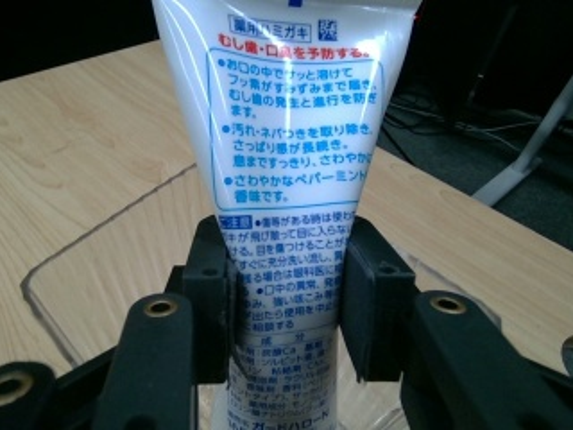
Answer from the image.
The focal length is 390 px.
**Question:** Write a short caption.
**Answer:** A robotic gripper grasps a white tube over a wooden table.

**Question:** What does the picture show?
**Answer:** A black gripper holds a white tube with blue and red Japanese text above a light wooden table.

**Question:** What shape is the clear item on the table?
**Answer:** Roughly rectangular with rounded corners

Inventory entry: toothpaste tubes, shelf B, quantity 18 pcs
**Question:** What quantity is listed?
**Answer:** The listed quantity is 18 pcs.

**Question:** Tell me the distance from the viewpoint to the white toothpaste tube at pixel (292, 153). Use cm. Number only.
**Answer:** 7.9

